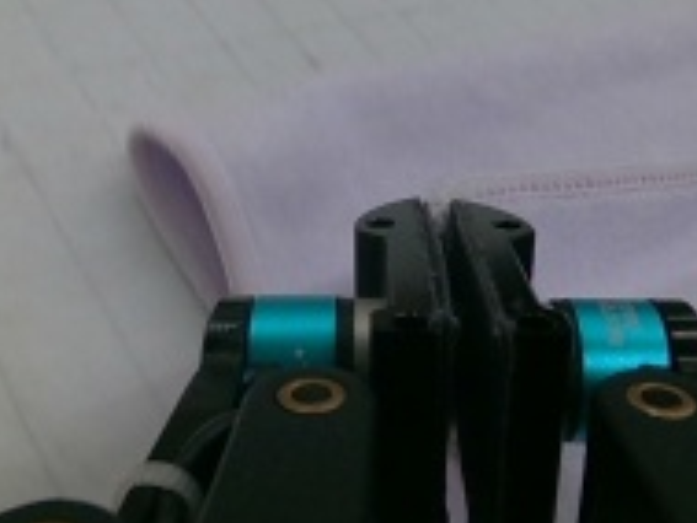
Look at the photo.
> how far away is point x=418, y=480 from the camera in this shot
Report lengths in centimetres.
approximately 8.2 centimetres
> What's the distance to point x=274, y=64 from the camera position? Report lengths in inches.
approximately 7.9 inches
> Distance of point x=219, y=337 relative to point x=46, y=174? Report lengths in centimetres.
approximately 9.2 centimetres
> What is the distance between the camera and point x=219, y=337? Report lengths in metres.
approximately 0.084 metres
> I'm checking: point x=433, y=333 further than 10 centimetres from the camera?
no
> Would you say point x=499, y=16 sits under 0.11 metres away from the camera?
no
